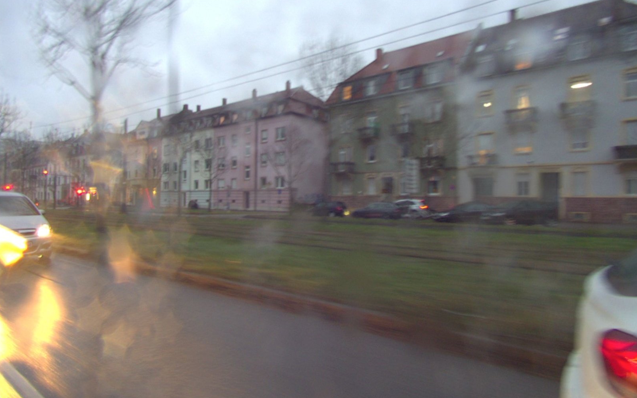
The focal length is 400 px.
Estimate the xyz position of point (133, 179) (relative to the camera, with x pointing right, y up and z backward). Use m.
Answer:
(-34.49, 3.52, -71.58)

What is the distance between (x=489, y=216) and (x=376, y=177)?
18301 millimetres

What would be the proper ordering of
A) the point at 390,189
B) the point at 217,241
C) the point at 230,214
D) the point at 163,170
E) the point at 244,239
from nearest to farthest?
the point at 217,241 → the point at 244,239 → the point at 390,189 → the point at 230,214 → the point at 163,170

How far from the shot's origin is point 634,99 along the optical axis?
29707 mm

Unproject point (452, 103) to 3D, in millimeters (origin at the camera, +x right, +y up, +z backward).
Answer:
(12313, 8592, -37354)

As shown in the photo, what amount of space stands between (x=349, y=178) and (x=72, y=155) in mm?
33089

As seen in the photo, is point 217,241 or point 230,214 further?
point 230,214

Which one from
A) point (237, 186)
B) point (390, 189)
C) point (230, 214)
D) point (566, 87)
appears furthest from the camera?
point (237, 186)

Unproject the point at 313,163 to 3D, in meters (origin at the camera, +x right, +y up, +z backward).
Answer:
(-0.78, 4.56, -52.99)

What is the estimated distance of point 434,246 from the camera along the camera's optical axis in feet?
38.0

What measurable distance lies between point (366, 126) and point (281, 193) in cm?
1283

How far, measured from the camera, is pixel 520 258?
9213mm

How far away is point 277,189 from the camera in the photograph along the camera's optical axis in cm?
5090

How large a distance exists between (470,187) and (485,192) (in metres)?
1.29

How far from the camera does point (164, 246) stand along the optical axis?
32.8ft

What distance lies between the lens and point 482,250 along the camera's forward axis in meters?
10.5

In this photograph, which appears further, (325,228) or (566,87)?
(566,87)

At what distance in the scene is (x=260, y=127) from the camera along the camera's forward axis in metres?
52.7

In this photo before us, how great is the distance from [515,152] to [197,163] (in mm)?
44498

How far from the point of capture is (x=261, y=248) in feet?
30.4

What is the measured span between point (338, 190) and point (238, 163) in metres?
17.4

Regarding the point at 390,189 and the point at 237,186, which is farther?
the point at 237,186

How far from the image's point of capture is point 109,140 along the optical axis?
37.8 meters
